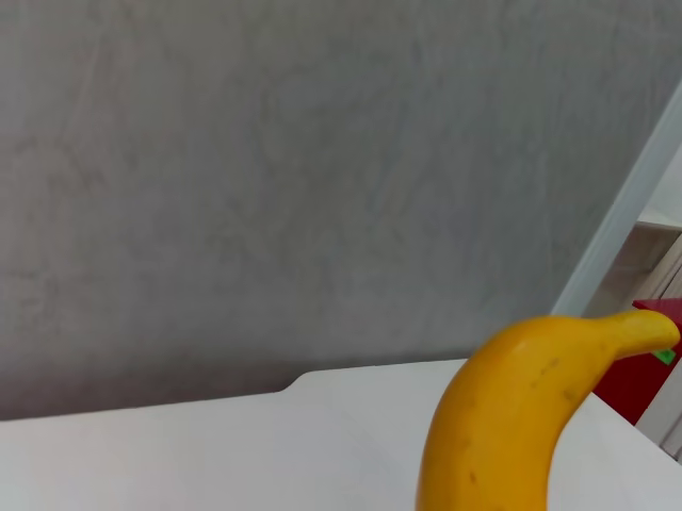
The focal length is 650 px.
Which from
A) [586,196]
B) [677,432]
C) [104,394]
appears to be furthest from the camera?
[677,432]

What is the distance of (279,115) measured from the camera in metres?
0.42

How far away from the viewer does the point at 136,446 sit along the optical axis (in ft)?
1.38

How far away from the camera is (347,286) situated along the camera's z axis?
54.4 cm

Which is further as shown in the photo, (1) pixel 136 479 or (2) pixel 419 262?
(2) pixel 419 262

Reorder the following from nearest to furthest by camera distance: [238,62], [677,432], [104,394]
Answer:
[238,62] < [104,394] < [677,432]

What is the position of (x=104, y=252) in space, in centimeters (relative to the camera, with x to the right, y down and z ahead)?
(-14.7, -0.4, 42.1)

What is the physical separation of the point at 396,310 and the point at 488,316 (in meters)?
0.12

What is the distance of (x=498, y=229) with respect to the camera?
1.943 feet

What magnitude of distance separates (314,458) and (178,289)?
0.16 m

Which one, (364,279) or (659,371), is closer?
(364,279)

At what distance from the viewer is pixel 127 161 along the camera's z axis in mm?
392

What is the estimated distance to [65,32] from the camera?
33.6 centimetres

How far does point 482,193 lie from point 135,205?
289mm

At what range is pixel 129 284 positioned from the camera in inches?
17.47

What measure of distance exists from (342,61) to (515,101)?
164mm

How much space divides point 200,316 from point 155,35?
0.694 ft

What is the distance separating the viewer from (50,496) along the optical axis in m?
0.37

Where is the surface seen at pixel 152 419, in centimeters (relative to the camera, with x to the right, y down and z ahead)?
(-12.3, 11.0, 44.4)

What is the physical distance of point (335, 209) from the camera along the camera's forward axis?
48.8cm

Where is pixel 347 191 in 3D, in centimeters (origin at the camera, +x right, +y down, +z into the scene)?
(1.0, -5.0, 48.3)

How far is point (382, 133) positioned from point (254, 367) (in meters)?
0.22
